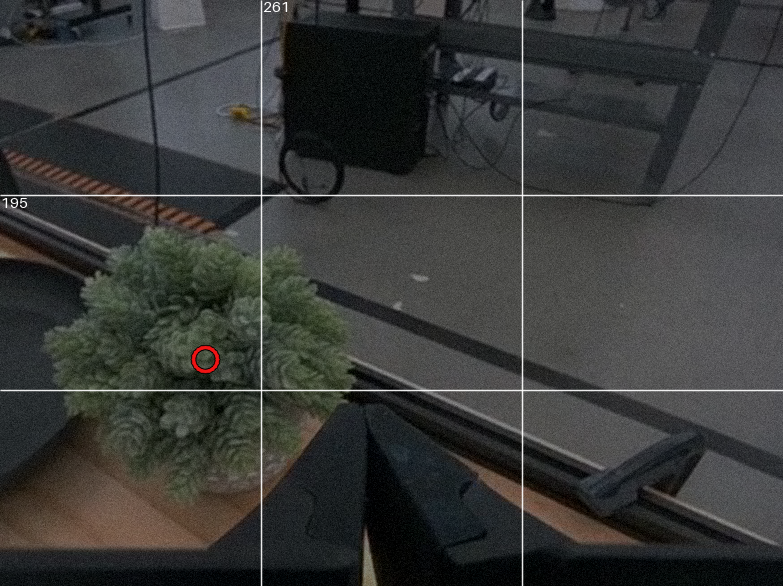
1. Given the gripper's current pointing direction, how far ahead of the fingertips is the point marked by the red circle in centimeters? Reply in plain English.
13.7 cm or so.
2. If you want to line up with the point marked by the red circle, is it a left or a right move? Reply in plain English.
Left, judging by the image.
